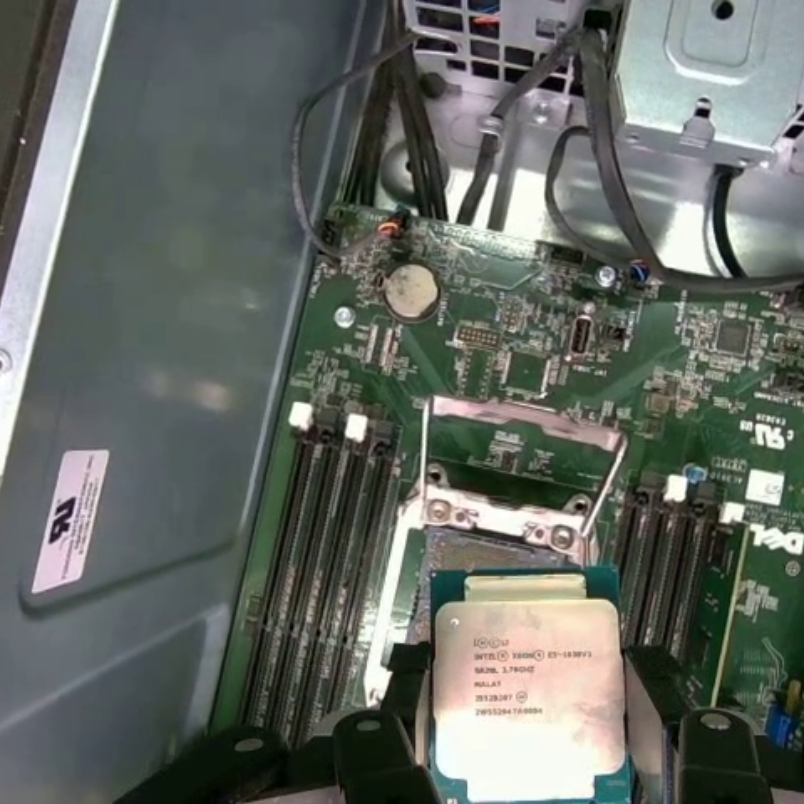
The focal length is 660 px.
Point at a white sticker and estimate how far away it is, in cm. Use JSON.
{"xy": [69, 526], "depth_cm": 14.1}
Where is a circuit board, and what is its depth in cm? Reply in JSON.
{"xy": [731, 401], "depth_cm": 25.0}
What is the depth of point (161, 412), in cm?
17.0
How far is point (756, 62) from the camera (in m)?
0.17
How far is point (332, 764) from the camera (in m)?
0.10
